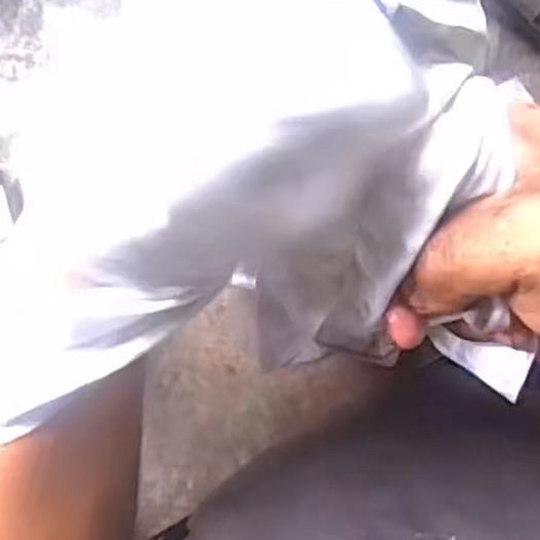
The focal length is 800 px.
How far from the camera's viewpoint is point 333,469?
1.018ft

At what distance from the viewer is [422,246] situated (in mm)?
211

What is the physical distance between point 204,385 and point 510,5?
0.25 meters

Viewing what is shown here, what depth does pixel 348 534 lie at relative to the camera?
26.3cm

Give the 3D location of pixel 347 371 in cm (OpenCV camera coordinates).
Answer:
(4.0, 4.9, 40.5)

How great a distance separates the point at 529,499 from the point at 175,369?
0.648 ft

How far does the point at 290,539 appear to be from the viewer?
0.27m

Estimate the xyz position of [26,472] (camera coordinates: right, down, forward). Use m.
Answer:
(-0.076, 0.062, 0.267)

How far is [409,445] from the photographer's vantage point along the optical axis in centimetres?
31.6

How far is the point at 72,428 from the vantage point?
0.908ft

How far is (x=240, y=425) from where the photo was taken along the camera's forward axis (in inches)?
16.07

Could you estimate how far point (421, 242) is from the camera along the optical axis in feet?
0.69

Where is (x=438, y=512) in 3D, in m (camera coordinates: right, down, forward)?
(0.055, 0.078, 0.268)

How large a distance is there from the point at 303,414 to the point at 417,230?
0.22 meters

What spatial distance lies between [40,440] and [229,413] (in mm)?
152

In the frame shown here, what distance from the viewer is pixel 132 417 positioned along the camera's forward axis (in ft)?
1.00
